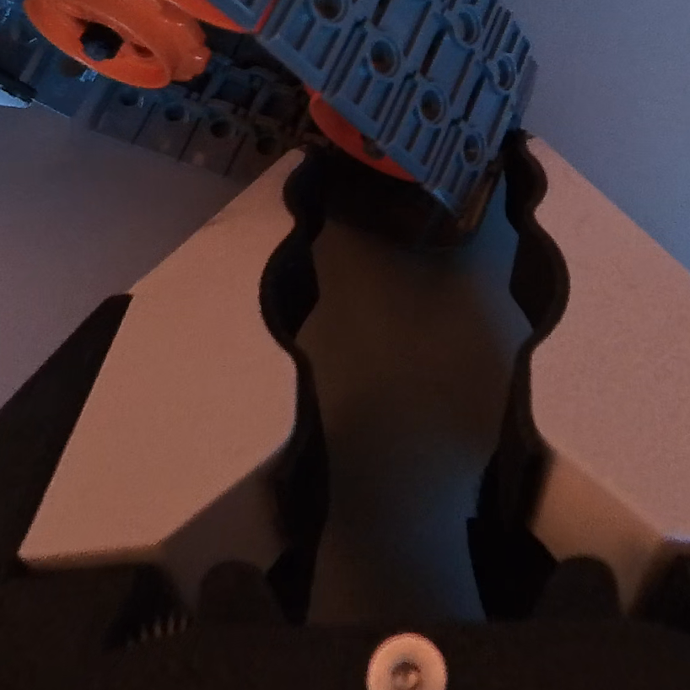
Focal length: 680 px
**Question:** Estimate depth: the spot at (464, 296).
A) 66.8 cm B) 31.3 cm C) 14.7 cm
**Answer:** C

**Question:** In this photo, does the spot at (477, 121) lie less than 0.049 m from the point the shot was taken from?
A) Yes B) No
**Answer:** B

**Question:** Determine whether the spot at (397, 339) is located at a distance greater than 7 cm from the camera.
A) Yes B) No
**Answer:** A

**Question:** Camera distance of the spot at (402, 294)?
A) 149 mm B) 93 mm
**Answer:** A

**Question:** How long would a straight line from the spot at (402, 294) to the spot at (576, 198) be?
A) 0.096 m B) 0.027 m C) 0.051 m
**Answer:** C

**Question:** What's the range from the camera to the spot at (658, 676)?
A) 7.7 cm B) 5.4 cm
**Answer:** B

